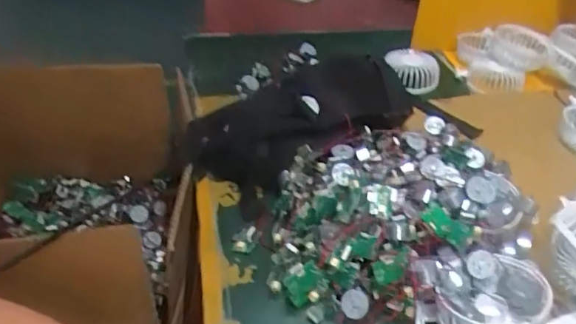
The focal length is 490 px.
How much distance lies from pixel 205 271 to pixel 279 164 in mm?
153

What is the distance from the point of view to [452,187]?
0.45 meters

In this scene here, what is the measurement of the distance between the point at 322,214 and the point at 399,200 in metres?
0.07

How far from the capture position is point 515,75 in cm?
71.2

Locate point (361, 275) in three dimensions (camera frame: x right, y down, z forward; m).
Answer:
(0.064, 0.099, 0.421)

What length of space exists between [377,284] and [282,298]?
0.08 meters

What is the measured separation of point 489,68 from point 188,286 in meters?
0.52

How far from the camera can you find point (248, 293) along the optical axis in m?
0.44

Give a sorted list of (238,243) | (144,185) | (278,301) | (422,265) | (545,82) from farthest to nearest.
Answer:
1. (144,185)
2. (545,82)
3. (238,243)
4. (278,301)
5. (422,265)

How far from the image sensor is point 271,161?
560 millimetres

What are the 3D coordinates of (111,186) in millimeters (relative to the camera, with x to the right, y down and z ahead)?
(-279, 41, 831)

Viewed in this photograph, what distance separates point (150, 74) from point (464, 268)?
544mm

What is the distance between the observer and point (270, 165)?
0.56 m

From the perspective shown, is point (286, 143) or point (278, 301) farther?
point (286, 143)

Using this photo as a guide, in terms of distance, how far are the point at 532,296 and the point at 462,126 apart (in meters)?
0.31

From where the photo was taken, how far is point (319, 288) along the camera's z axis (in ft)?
1.39

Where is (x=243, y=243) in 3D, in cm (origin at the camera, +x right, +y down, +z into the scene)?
(-4.1, 7.8, 47.6)

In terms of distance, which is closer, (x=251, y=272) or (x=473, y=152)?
(x=251, y=272)

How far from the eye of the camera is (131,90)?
2.636 ft

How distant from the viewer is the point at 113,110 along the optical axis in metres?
0.85

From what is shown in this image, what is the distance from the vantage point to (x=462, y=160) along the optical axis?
1.601 feet

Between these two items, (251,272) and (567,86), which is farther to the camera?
(567,86)

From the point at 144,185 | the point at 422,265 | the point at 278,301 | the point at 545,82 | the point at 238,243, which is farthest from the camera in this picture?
the point at 144,185
